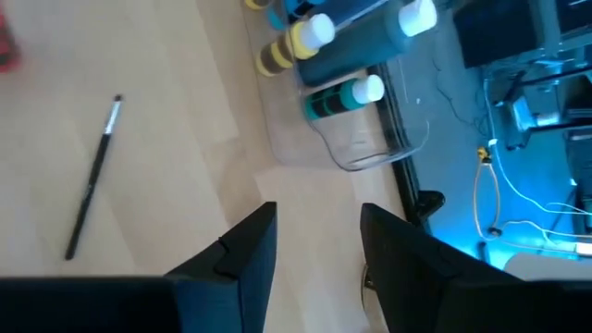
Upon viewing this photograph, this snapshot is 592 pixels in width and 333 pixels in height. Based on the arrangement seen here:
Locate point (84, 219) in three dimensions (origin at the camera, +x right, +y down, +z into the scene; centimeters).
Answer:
(-17.1, 4.5, 24.3)

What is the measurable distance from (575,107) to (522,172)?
4.712 feet

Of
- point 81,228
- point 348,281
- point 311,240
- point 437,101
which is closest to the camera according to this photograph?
point 81,228

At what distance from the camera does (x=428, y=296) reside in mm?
64

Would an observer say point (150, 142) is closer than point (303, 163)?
Yes

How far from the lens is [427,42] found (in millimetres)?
2120

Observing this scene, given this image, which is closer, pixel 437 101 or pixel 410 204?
pixel 410 204

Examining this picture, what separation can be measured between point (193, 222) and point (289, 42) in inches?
7.88

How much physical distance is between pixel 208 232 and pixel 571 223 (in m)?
4.909

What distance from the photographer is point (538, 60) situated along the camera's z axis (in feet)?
8.899

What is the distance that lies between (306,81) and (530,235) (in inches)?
143.60

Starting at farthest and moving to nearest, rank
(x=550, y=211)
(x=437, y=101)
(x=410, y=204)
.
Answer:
(x=550, y=211) → (x=437, y=101) → (x=410, y=204)

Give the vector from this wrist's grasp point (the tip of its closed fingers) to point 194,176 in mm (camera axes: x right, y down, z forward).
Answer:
(-110, -6, 190)

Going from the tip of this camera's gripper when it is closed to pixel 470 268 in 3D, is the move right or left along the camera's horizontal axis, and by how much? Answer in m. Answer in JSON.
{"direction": "right", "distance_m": 0.026}

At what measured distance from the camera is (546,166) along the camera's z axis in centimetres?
335.7

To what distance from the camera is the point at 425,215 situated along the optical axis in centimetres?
47.9

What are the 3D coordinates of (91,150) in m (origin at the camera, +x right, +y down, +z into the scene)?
(-0.171, -0.011, 0.250)

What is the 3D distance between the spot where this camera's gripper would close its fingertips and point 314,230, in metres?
0.283

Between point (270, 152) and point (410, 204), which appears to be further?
point (410, 204)

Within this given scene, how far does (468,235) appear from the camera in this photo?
2307 mm

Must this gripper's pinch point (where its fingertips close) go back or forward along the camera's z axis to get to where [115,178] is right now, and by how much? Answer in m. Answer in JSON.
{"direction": "forward", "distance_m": 0.149}

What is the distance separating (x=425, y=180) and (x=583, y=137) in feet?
10.476

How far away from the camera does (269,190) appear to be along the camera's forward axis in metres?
0.349

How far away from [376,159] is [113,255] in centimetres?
35.8

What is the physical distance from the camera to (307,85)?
1.265 feet

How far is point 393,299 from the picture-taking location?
0.081 m

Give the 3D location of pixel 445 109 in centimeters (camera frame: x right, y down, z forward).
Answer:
(111.0, -40.1, 220.3)
